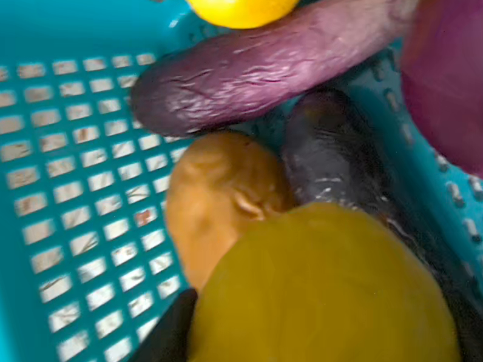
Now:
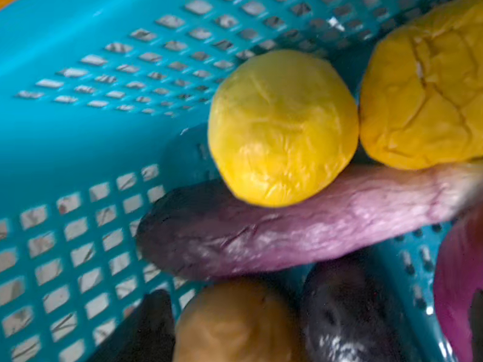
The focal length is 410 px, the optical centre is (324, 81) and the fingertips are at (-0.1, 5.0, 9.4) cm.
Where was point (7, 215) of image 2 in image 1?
[5, 63]
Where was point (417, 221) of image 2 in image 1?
[381, 25]
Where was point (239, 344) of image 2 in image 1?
[221, 173]
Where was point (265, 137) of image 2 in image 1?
out of view
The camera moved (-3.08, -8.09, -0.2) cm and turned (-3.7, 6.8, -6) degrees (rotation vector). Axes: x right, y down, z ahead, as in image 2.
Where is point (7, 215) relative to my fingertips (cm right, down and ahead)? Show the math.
Match in image 1: (5, 63)
Lens distortion: small
Corrected for the turn = (5, 63) rotated by (3.7, -6.8, 6) degrees = (-79, -7)
Disparity in y = -7 - 215 = -222 px
Pixels from centre = -7 - 81 = -88 px
Depth = (focal length * move down - pixels from centre * move ahead) / disparity = (410 * (-8.09) - (-88) * (-0.2)) / (-222) = (-3316.9 - 17.6) / (-222) = -3334.5 / (-222) = 15.0 cm
Right of the camera ~ -11.6 cm
Down from the camera ~ 4.6 cm
From the fingertips = (right, down, depth) - fingertips = (-11.6, 4.6, 15.0) - (-0.1, 5.0, 9.4) = (-11.5, -0.4, 5.6) cm
Would closing now pinch that exact spot? no
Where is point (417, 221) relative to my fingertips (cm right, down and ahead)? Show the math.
Match in image 1: (381, 25)
Lens distortion: small
Corrected for the turn = (381, 25) rotated by (3.7, -6.8, 6) degrees = (339, 2)
Disparity in y = 2 - 221 = -219 px
Pixels from centre = 2 - 81 = -79 px
Depth = (focal length * move down - pixels from centre * move ahead) / disparity = (410 * (-8.09) - (-79) * (-0.2)) / (-219) = (-3316.9 - 15.8) / (-219) = -3332.7 / (-219) = 15.2 cm
Right of the camera ~ 3.5 cm
Down from the camera ~ 4.9 cm
From the fingertips = (right, down, depth) - fingertips = (3.5, 4.9, 15.2) - (-0.1, 5.0, 9.4) = (3.6, -0.1, 5.8) cm
Would closing now pinch that exact spot? no
